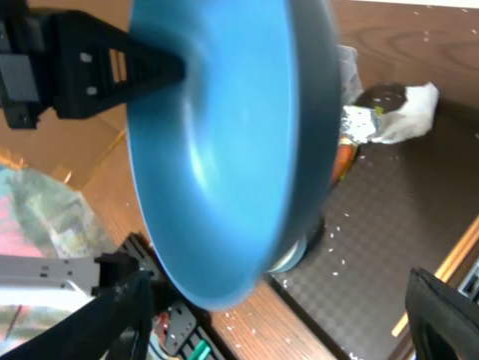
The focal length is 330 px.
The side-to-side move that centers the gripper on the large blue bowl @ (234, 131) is 1.3in left.
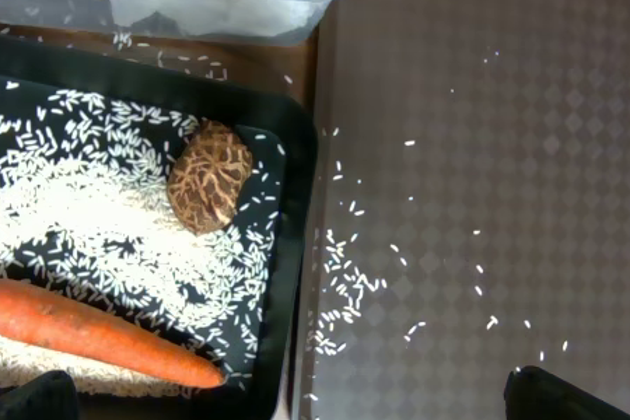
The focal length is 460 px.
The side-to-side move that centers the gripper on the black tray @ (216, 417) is 1.7in left.
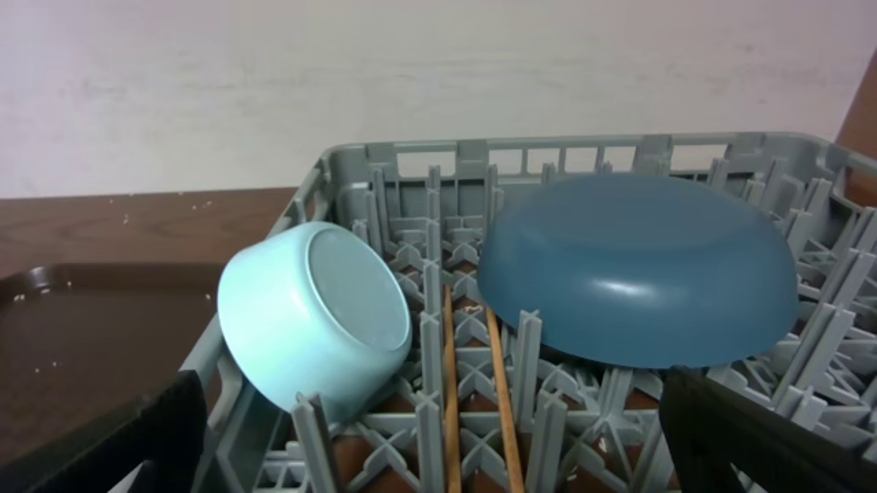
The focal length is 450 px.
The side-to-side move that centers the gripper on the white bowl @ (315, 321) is 2.3in left.
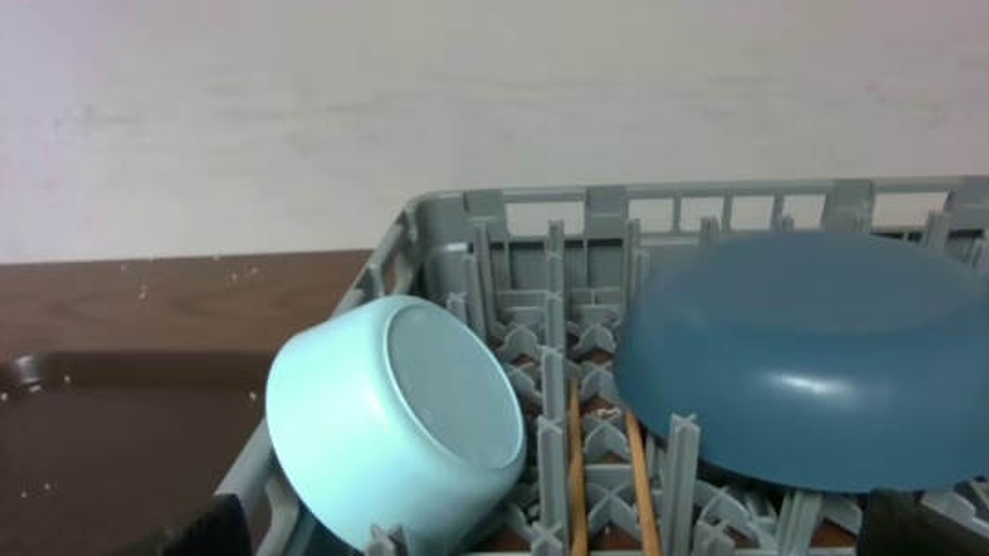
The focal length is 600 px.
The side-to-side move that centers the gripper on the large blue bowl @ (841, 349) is 4.4in right.
